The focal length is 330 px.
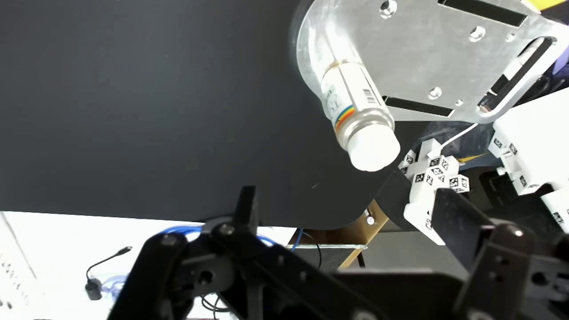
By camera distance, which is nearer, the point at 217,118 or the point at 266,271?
the point at 266,271

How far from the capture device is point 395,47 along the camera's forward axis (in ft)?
1.04

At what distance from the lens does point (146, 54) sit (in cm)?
31.5

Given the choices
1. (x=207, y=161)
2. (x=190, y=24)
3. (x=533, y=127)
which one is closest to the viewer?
(x=190, y=24)

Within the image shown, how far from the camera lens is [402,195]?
0.70 m

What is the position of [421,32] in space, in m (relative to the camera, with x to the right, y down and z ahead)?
(0.128, -0.123, 0.310)

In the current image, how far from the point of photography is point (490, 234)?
0.12 m

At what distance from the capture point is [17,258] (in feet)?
1.80

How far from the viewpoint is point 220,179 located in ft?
1.49

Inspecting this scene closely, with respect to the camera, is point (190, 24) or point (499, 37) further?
point (499, 37)

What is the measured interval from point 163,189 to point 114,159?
7.8 cm

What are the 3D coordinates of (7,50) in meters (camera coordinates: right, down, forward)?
(-0.253, -0.101, 0.296)

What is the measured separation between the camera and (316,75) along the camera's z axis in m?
0.33

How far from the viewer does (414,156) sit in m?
0.77

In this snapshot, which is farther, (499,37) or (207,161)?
(207,161)

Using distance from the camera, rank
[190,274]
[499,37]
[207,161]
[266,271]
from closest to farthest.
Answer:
[266,271] < [190,274] < [499,37] < [207,161]

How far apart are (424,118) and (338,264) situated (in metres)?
0.97

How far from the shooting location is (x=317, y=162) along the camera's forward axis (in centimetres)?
45.3

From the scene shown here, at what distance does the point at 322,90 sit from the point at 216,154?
0.16m

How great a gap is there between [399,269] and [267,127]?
152.1 cm

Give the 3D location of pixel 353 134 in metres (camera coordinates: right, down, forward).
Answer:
(0.055, -0.023, 0.268)

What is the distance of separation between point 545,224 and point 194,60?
2.688 feet

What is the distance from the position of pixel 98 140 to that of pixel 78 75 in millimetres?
85
